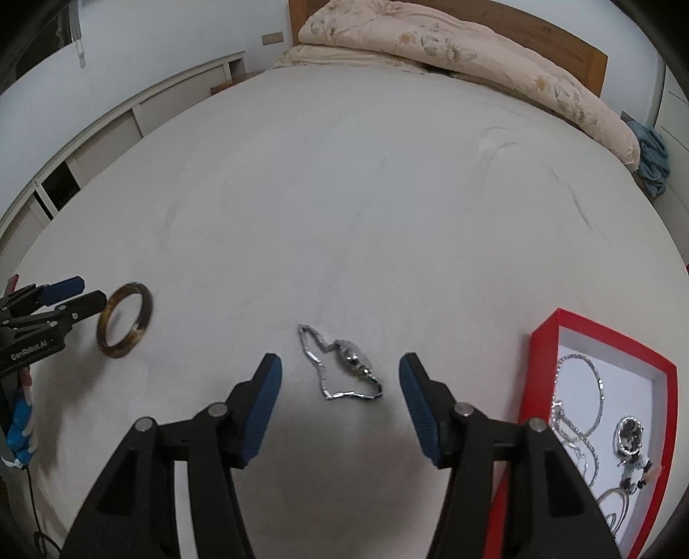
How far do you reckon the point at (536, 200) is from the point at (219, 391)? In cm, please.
Somewhere around 38.9 cm.
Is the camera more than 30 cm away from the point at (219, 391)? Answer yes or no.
no
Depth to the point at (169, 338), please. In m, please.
Depth: 0.170 m.
